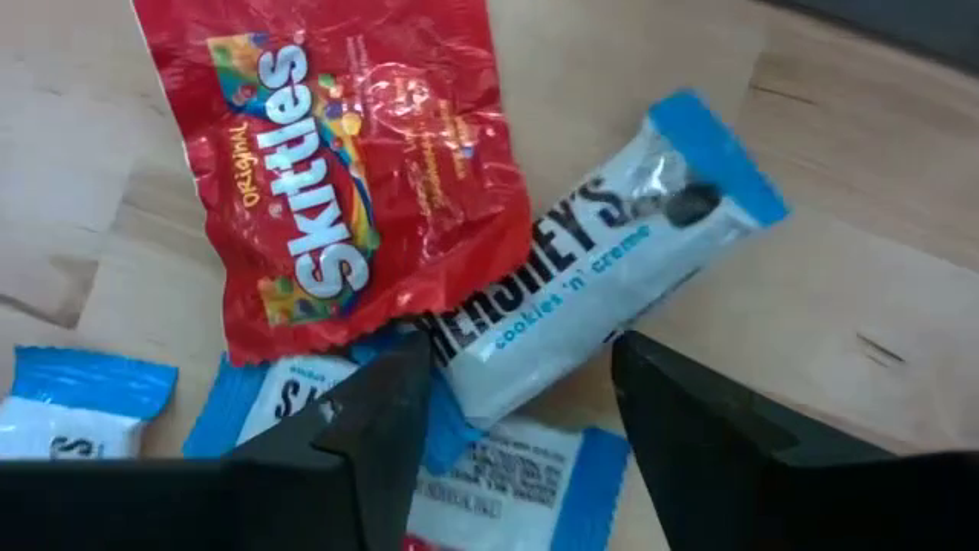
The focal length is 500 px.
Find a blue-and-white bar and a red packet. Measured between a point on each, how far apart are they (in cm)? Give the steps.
Blue-and-white bar: pixel (604, 268), depth ≈ 10.2 cm
Red packet: pixel (344, 167), depth ≈ 10.7 cm
Offset across the image ≈ 5.9 cm
Depth offset = 10.7 − 10.2 = 0.5 cm
Straight-line distance = √(offset across the image² + depth offset²) = √(5.9² + 0.5²) = 5.9 cm
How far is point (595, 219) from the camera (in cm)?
10.4
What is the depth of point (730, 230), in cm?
9.7
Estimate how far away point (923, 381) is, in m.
0.117
